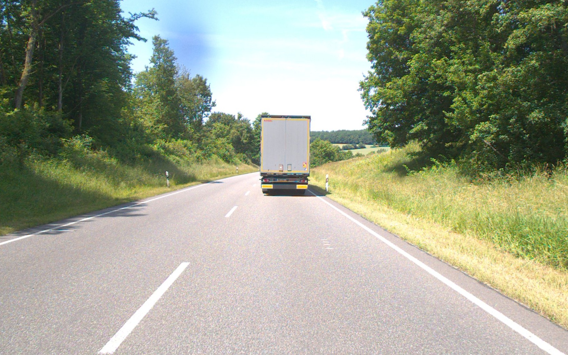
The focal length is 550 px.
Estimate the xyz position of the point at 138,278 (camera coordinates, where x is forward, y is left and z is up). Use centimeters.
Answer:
(744, 198, -130)

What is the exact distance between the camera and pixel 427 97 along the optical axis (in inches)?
1285

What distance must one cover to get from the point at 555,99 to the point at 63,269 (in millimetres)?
16922

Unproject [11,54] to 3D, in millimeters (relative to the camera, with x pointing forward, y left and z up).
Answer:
(45365, 22631, 9722)

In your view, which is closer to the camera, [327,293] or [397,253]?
[327,293]

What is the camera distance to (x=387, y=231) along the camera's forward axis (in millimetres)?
13130

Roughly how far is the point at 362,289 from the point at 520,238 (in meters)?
4.82

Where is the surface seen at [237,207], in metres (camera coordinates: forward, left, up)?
(19.80, 1.68, -1.04)

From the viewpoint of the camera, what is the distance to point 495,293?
264 inches

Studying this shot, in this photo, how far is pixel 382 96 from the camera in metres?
33.9

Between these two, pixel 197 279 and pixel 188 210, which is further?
pixel 188 210

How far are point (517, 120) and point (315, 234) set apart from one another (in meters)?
12.7

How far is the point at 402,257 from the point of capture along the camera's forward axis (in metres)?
9.40

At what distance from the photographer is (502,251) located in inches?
424

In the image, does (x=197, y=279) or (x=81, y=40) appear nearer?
(x=197, y=279)

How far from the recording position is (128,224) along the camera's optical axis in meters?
14.2

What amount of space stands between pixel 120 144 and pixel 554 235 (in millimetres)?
52754

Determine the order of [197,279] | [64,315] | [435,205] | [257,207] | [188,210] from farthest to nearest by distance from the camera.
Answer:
[257,207], [188,210], [435,205], [197,279], [64,315]

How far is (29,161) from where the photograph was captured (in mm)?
28264

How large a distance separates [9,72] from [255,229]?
35.2 m

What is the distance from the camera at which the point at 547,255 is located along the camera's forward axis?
30.8ft

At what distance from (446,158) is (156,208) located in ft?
58.3

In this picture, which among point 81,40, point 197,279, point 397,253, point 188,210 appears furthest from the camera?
point 81,40
